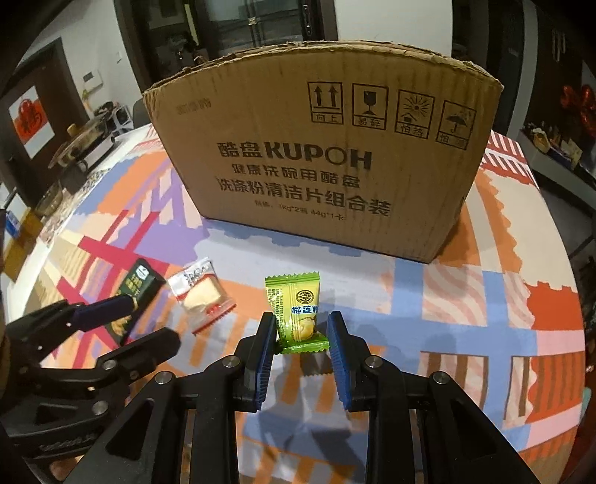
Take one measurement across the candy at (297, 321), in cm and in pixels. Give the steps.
True span ≈ 4.4 cm
Edge pixels: (291, 274), (302, 352)
Span in pixels = √((302 − 291)² + (352 − 274)²) = 79 px
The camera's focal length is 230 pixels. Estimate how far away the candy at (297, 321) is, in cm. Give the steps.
Distance = focal length × true span ÷ span in pixels = 230 × 4.4 ÷ 79 = 12.8 cm
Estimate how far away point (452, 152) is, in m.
0.088
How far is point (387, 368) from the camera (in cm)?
7.4
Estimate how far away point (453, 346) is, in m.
0.131
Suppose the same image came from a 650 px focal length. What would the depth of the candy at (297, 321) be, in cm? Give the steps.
Distance = focal length × true span ÷ span in pixels = 650 × 4.4 ÷ 79 = 36.2 cm
